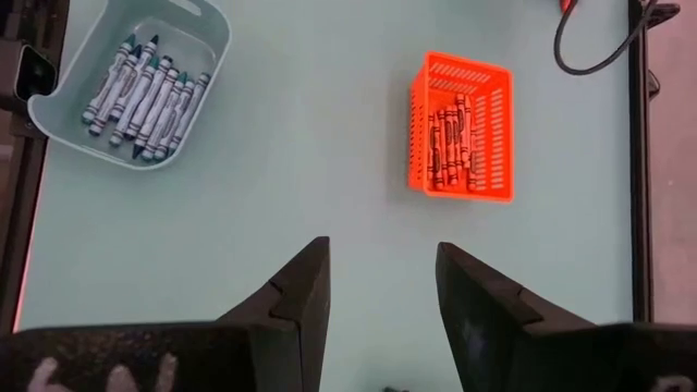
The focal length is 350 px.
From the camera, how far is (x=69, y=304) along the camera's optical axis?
290 millimetres

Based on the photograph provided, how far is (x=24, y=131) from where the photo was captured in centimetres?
29.1

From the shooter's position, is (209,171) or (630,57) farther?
(630,57)

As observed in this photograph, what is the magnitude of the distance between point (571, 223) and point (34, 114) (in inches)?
23.09

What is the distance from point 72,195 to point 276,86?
8.19 inches

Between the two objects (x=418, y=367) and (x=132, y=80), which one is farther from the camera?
(x=418, y=367)

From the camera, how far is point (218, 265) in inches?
13.04

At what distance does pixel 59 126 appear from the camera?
0.898 ft

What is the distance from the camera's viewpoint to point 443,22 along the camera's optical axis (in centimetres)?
44.3

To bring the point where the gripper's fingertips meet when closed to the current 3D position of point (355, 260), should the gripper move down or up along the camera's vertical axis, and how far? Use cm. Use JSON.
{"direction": "down", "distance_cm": 4.8}

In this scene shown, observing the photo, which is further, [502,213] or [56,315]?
[502,213]

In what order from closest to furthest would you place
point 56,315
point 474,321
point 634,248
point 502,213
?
point 474,321 < point 56,315 < point 502,213 < point 634,248

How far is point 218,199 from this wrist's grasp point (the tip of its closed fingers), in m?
0.27

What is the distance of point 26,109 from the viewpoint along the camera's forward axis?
10.57 inches

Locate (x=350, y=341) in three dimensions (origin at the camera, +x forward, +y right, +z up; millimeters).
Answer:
(365, 1, -149)

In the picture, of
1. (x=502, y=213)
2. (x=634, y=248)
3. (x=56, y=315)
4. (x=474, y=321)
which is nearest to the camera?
(x=474, y=321)

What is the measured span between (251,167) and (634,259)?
0.56m

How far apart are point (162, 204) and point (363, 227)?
19.7 centimetres

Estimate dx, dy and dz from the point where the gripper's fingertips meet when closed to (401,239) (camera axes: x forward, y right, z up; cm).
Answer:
(28.6, 4.8, -2.7)

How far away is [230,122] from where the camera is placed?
34.6cm

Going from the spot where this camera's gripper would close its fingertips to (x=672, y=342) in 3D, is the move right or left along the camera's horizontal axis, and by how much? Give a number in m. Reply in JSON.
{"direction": "right", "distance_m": 0.023}

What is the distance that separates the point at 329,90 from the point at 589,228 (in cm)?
41.0

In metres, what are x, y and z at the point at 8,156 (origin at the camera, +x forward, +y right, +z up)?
(0.287, -0.281, 0.035)

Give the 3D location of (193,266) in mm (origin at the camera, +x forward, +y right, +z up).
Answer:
(324, -144, -63)

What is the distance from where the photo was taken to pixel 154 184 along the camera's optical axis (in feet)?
1.05

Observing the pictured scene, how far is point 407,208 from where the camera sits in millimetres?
402

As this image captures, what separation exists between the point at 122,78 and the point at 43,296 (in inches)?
7.65
